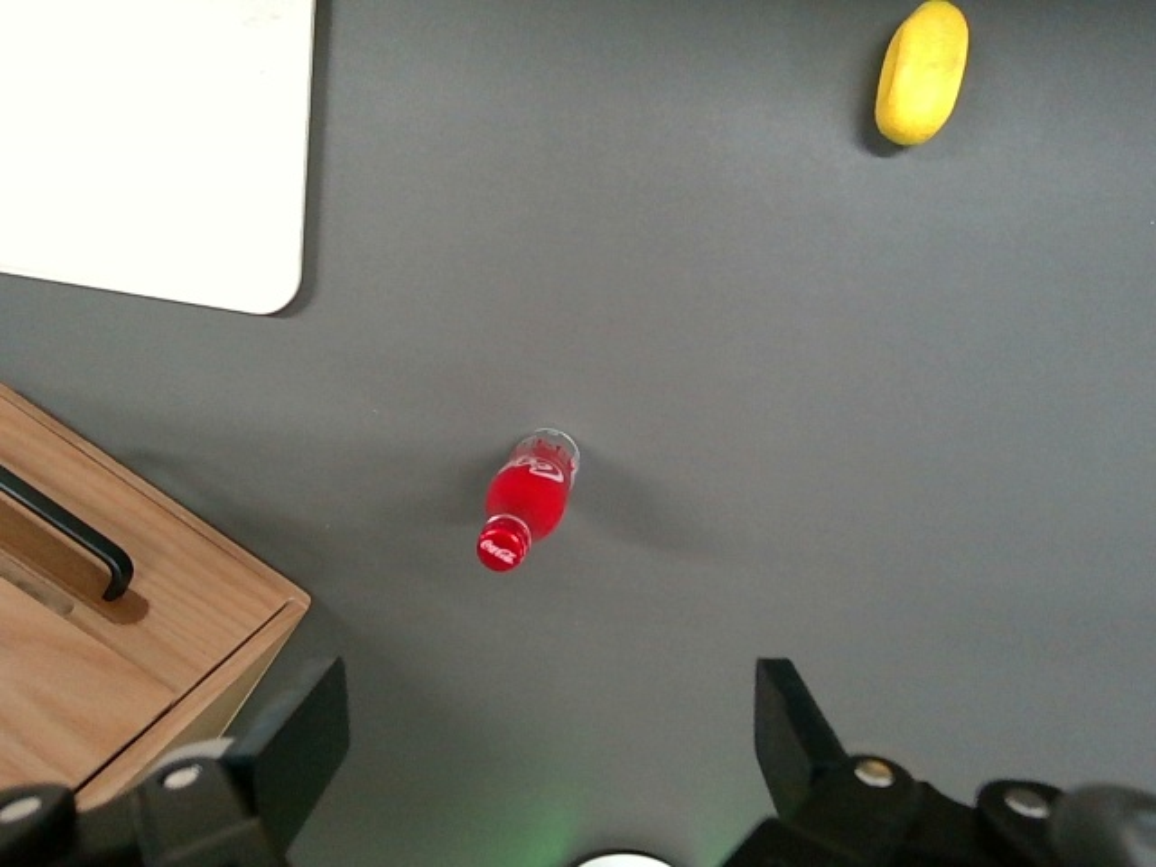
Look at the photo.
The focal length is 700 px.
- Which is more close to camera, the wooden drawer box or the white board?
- The wooden drawer box.
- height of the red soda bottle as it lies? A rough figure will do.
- 8 inches.
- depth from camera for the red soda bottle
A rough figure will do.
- 17 inches.
